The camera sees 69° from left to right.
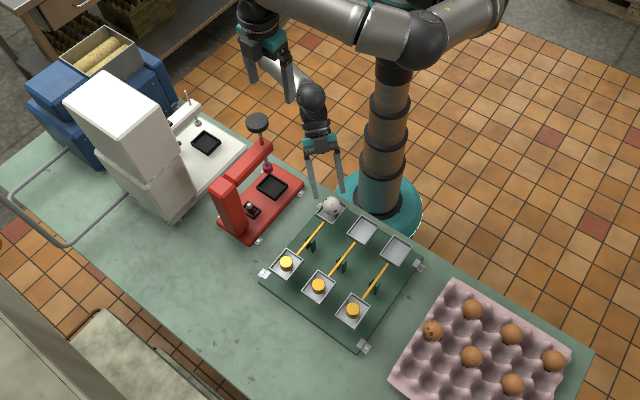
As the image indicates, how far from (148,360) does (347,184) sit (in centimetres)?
104.7

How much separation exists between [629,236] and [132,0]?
2738 millimetres

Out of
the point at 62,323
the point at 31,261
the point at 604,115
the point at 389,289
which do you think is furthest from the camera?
the point at 604,115

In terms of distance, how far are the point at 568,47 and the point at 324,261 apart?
7.871ft

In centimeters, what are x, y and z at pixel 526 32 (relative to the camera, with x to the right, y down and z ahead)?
(125.8, -102.1, 283.8)

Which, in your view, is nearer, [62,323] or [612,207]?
[62,323]

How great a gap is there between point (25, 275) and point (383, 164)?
1745mm

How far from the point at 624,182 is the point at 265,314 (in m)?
2.012

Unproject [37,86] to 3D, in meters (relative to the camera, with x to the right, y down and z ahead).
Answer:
(-0.728, -0.292, 1.200)

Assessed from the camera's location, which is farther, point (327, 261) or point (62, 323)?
point (62, 323)

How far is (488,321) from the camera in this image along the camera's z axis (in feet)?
3.570

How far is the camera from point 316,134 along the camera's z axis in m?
1.083

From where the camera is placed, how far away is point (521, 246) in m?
2.117

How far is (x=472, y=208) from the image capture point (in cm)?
222.8

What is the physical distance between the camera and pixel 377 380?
103.9 centimetres

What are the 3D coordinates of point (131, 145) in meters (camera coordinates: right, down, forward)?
(-0.398, -0.115, 0.984)

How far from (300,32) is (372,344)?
2312 mm

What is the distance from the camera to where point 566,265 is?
81.22 inches

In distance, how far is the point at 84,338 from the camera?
1.059 m

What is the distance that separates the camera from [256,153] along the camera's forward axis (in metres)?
1.100

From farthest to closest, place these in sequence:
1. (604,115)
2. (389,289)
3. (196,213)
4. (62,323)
1. (604,115)
2. (62,323)
3. (196,213)
4. (389,289)

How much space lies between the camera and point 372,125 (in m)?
1.390

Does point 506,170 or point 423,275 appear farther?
point 506,170
